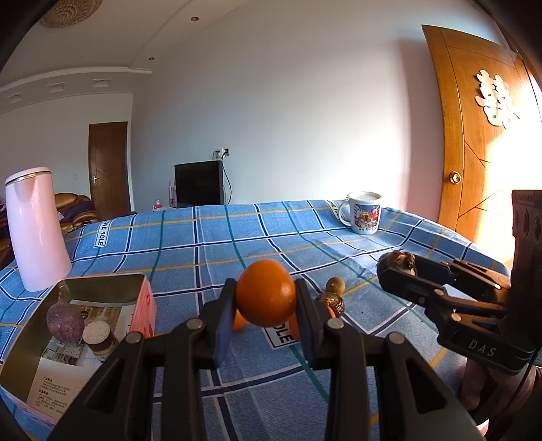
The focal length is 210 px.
1. Toward which side of the image, left or right, must the printed mug move to be horizontally centred?
Left.
2. Is the orange located at 266,288 narrow enough for a 0.016 meters grip? Yes or no?
No.
3. Could you check if the orange located at 266,288 is to the left or right of the printed mug in this image?
Left.
4. If the printed mug were pushed to the orange located at 266,288, would it move closer to the viewer or farther from the viewer?
Closer.
